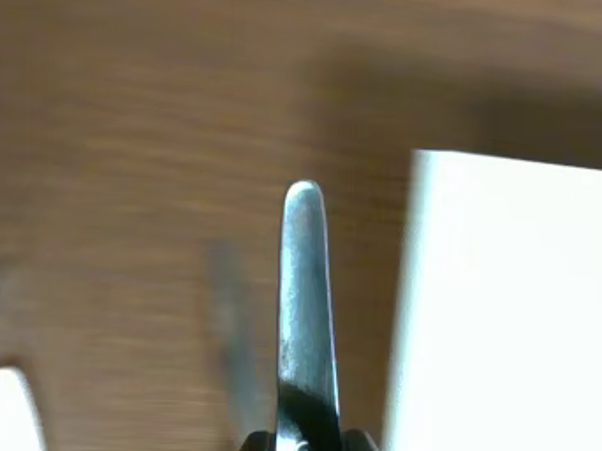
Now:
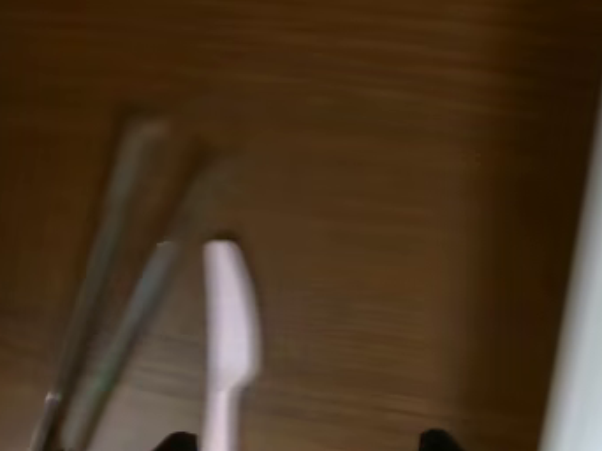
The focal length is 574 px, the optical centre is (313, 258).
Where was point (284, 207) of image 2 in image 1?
[82, 326]
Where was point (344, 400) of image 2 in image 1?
out of view
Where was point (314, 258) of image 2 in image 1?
[118, 383]
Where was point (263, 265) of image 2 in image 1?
[55, 395]
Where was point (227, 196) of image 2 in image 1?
[11, 315]
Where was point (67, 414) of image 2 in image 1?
out of view
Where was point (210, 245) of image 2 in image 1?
out of view
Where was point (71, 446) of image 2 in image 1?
out of view
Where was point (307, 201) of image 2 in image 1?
[110, 320]
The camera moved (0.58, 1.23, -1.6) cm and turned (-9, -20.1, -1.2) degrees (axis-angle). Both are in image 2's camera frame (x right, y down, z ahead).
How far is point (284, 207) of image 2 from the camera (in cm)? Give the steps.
In image 1: (82, 326)
Lens distortion: small
Corrected for the turn = (82, 326) rotated by (9, 20.1, 1.2) degrees = (295, 231)
Disparity in y = 231 - 207 = 24 px
Pixels from centre = 231 - 258 = -27 px
Depth = (focal length × move down - pixels from centre × move ahead) / disparity = (574 × 1.23 - (-27) × (-1.6)) / 24 = (706.02 - 43.2) / 24 = 662.82 / 24 = 27.6 cm
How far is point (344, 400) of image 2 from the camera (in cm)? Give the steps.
In image 1: out of view, so can't triangulate
Estimated depth ≈ 29.3 cm
